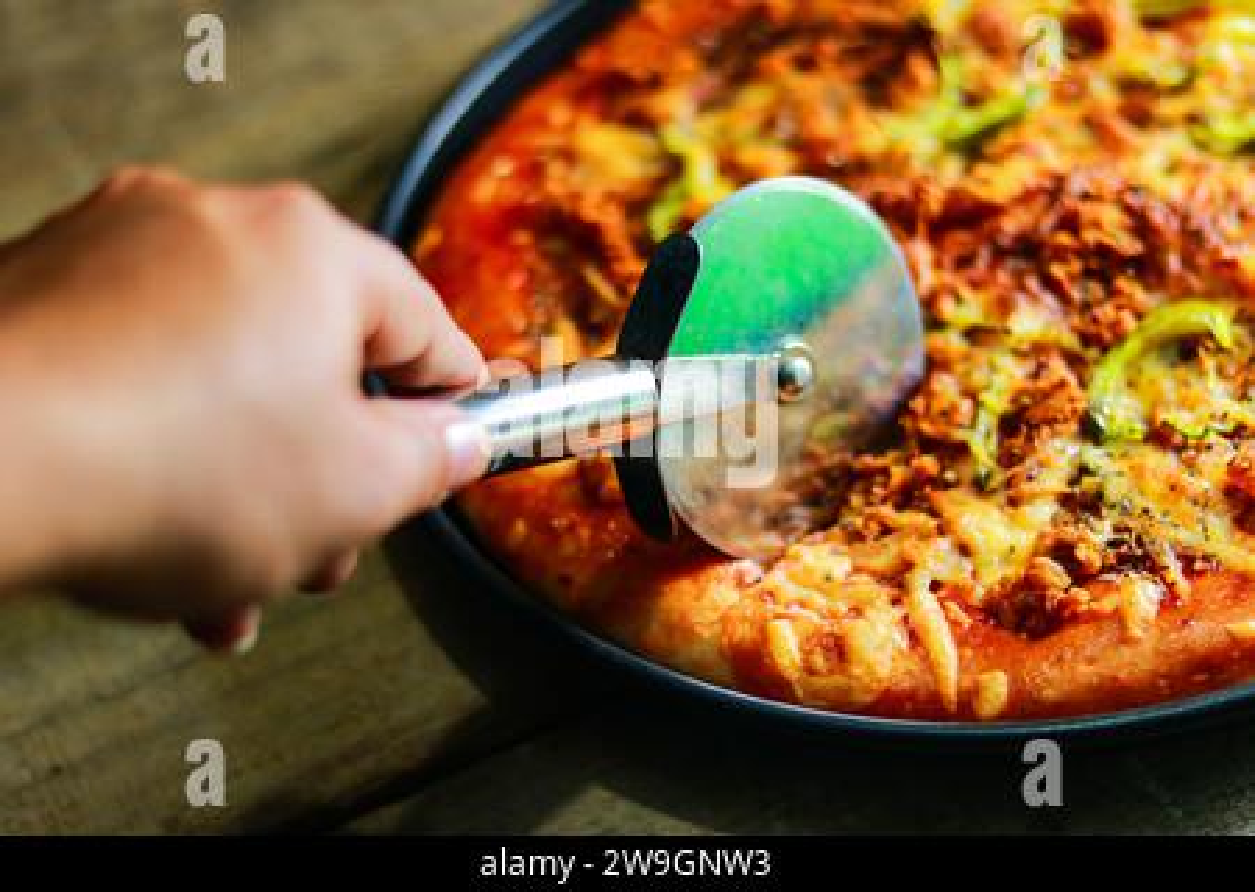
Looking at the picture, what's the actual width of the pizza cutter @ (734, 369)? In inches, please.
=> 2.4 in
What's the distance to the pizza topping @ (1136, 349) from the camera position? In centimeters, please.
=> 51.5 cm
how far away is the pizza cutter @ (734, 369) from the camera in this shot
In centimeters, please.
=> 48.2 cm
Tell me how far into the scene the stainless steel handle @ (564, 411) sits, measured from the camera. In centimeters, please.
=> 43.1 cm
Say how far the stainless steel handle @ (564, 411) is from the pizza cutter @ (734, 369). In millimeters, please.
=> 60 mm
